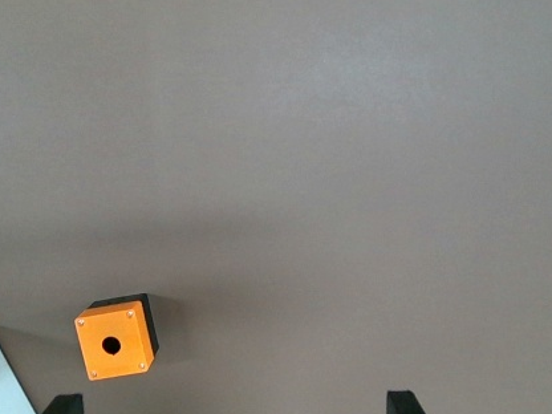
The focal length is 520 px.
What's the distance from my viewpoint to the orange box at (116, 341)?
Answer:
roughly 0.603 m
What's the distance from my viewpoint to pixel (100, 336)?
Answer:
roughly 0.593 m
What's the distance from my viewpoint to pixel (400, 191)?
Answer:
roughly 0.631 m
